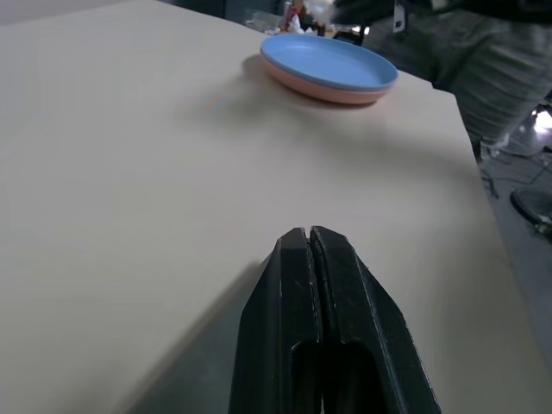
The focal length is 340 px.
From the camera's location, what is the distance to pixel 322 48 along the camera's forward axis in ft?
1.718

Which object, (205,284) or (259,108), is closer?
(205,284)

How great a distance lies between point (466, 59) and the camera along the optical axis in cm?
83.0

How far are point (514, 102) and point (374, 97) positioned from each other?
2.117 feet

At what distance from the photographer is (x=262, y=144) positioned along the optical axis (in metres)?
0.309

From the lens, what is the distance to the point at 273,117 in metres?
0.354

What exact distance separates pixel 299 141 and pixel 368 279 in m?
0.266

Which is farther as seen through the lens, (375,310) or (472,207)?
(472,207)

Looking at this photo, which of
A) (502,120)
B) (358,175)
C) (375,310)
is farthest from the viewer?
(502,120)

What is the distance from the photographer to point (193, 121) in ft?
1.042

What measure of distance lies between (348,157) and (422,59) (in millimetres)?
694

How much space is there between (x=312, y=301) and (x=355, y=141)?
307mm

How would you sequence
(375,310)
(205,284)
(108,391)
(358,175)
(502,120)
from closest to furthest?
(375,310) < (108,391) < (205,284) < (358,175) < (502,120)

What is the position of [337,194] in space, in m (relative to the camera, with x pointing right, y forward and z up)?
(0.049, 0.272, 0.011)

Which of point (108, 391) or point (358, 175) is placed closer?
point (108, 391)

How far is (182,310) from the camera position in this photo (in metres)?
0.173

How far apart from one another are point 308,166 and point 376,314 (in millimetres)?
239

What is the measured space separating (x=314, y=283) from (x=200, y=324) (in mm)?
118

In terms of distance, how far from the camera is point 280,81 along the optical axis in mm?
412

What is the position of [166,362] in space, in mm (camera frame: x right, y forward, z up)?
(-49, 151, -69)

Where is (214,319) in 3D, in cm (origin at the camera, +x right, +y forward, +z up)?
(-3.2, 17.2, -5.6)

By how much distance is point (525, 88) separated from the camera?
0.819 metres

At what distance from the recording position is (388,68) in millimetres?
477
